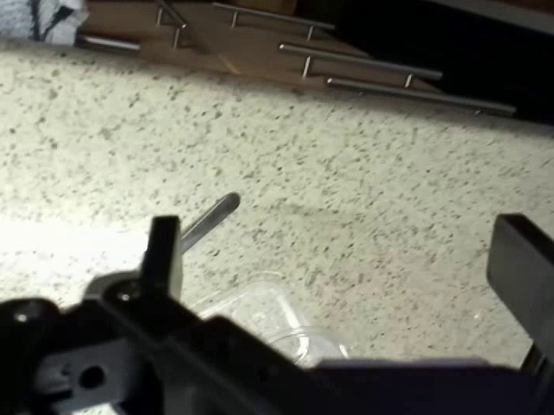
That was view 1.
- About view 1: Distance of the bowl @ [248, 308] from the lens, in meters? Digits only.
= 0.469
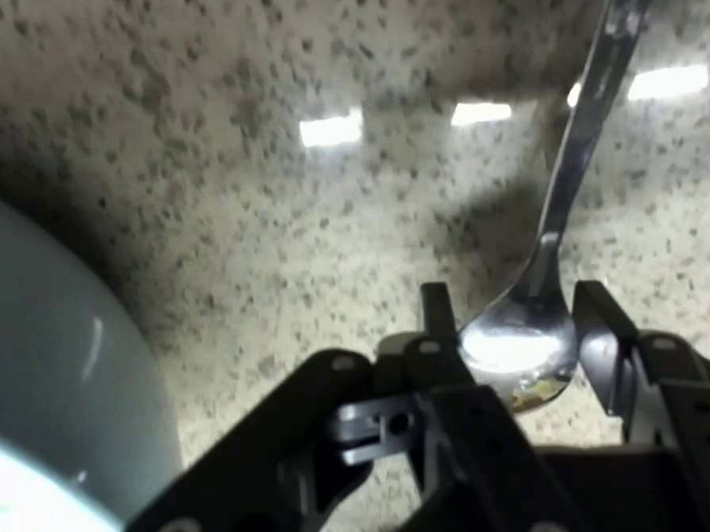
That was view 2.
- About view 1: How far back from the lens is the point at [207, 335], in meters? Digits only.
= 0.095
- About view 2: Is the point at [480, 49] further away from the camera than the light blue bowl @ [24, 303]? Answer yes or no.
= Yes.
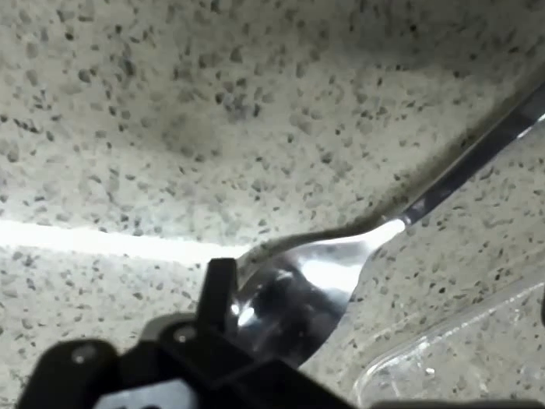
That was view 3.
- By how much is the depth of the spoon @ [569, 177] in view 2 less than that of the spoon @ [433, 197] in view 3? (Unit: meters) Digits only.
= 0.044
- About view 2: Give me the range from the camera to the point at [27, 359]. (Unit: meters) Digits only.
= 0.103
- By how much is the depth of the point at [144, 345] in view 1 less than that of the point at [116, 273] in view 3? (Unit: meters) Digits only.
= 0.094
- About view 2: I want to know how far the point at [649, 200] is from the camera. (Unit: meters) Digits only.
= 0.167
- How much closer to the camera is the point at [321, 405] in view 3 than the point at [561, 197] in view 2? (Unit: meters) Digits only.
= 0.065
